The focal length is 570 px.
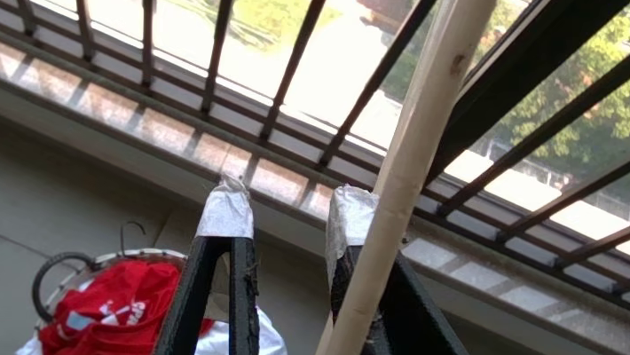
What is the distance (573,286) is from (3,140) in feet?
4.240

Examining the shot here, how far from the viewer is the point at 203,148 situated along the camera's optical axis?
114.1 cm

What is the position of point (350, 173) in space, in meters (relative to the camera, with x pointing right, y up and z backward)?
(0.063, 0.006, -1.141)

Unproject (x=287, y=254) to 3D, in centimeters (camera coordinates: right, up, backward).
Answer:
(-7.1, -18.4, -138.0)

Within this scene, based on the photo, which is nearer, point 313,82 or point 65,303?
point 65,303

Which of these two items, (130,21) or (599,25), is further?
(130,21)

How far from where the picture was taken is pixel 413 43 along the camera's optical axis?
0.854 metres

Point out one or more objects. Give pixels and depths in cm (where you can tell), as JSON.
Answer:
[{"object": "red T-shirt", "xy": [106, 330], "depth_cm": 81.1}, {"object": "white hanger", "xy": [406, 170]}, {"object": "white shirt", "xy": [271, 353]}]

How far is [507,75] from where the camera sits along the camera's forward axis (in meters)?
0.838

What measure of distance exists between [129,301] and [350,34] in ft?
1.717

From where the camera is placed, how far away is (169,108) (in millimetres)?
1131

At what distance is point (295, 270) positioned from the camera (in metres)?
1.370

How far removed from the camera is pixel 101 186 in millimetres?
1325

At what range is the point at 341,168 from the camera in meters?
1.139

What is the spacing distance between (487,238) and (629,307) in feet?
1.049

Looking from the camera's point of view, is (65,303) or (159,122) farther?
(159,122)

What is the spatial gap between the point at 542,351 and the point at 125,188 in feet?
3.374

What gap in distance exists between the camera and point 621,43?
0.769m
